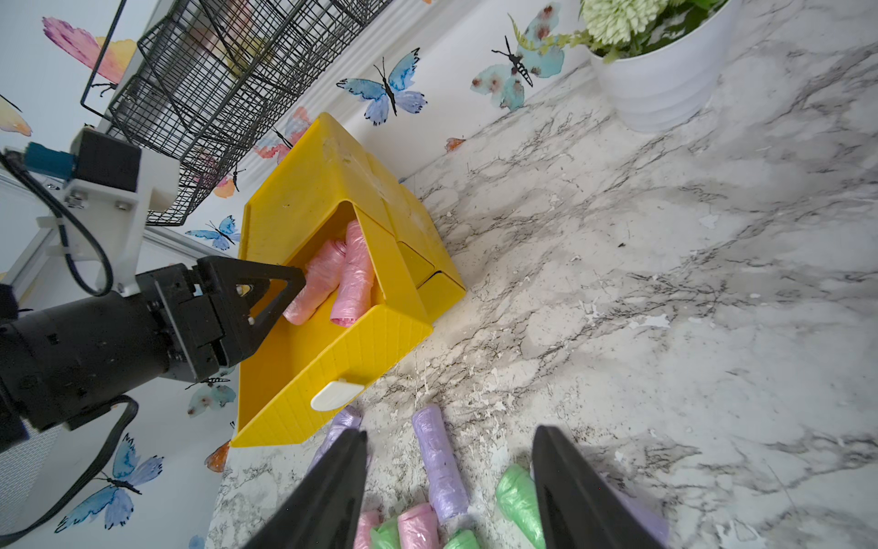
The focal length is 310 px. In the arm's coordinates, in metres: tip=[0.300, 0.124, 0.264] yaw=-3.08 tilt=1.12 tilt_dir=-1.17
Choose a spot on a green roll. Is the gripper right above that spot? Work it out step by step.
Green roll: at (516, 488)
Going straight down, the gripper lands at: (605, 466)
Gap right in the picture ≈ -0.074 m
Gap up in the picture ≈ -0.017 m
Picture right, in the arm's axes = (cos(yaw), sin(yaw)) = (cos(-3.08), sin(-3.08)) = (-0.998, -0.062)
Picture up, in the arm's axes = (-sin(yaw), cos(yaw)) = (0.062, -0.998)
Move = gap right · picture right + gap up · picture up = -0.074 · (-0.998, -0.062) + (-0.017) · (0.062, -0.998) = (0.073, 0.022) m
Goal = tip + move = (0.300, 0.124) + (0.073, 0.022) = (0.373, 0.146) m
Length of the move = √(0.073² + 0.022²) = 0.076 m
Lined up (within 0.02 m)? 0.076 ≥ 0.02, so no
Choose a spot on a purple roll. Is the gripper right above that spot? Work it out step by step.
Purple roll: at (449, 498)
Going straight down, the gripper lands at: (605, 466)
Gap right in the picture ≈ -0.149 m
Gap up in the picture ≈ -0.027 m
Picture right, in the arm's axes = (cos(yaw), sin(yaw)) = (cos(-3.08), sin(-3.08)) = (-0.998, -0.062)
Picture up, in the arm's axes = (-sin(yaw), cos(yaw)) = (0.062, -0.998)
Move = gap right · picture right + gap up · picture up = -0.149 · (-0.998, -0.062) + (-0.027) · (0.062, -0.998) = (0.147, 0.036) m
Goal = tip + move = (0.300, 0.124) + (0.147, 0.036) = (0.447, 0.160) m
Length of the move = √(0.147² + 0.036²) = 0.151 m
Lined up (within 0.02 m)? 0.151 ≥ 0.02, so no
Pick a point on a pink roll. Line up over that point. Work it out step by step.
Pink roll: at (324, 267)
Going straight down, the gripper lands at: (605, 466)
Gap right in the picture ≈ -0.201 m
Gap up in the picture ≈ 0.168 m
Picture right, in the arm's axes = (cos(yaw), sin(yaw)) = (cos(-3.08), sin(-3.08)) = (-0.998, -0.062)
Picture up, in the arm's axes = (-sin(yaw), cos(yaw)) = (0.062, -0.998)
Move = gap right · picture right + gap up · picture up = -0.201 · (-0.998, -0.062) + 0.168 · (0.062, -0.998) = (0.211, -0.155) m
Goal = tip + move = (0.300, 0.124) + (0.211, -0.155) = (0.511, -0.031) m
Length of the move = √(0.211² + (-0.155)²) = 0.262 m
Lined up before the move (within 0.02 m)? 0.262 ≥ 0.02, so no
